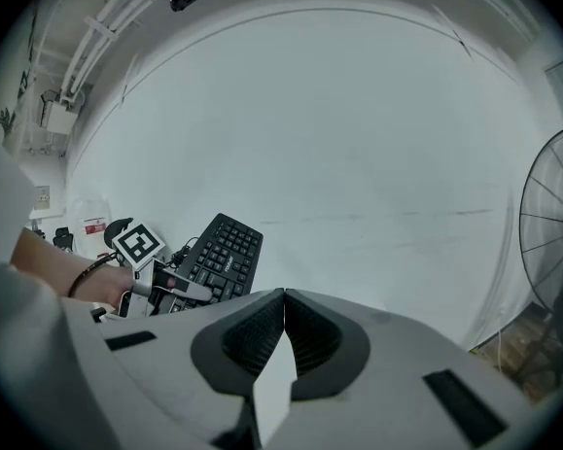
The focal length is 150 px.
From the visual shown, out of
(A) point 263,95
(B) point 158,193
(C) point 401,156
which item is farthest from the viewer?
(B) point 158,193

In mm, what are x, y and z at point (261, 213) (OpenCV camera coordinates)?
(-66, -37, 467)

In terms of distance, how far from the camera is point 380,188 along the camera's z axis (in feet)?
1.243

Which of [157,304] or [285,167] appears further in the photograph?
[285,167]

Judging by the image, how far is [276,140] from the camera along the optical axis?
1.369ft

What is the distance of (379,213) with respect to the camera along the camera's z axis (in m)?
0.392

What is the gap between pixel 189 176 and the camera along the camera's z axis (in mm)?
493

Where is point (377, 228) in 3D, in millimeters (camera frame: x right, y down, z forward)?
(294, 13, 400)

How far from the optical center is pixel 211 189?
19.09 inches

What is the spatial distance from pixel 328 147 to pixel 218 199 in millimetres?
399

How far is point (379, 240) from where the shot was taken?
0.404 meters

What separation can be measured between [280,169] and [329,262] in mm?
332

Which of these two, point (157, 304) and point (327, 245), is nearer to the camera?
point (157, 304)

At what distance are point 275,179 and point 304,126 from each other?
188 mm

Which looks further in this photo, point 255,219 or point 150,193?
point 150,193

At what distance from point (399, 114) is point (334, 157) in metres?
0.281

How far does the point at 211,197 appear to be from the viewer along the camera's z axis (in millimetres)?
490

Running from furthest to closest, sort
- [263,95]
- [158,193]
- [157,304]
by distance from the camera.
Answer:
[158,193] → [263,95] → [157,304]

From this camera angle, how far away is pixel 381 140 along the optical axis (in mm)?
352

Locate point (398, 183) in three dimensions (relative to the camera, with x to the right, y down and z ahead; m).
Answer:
(0.353, -0.125, 0.363)

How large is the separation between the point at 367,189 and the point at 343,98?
0.300m

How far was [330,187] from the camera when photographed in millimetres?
412

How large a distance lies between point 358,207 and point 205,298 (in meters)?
0.444
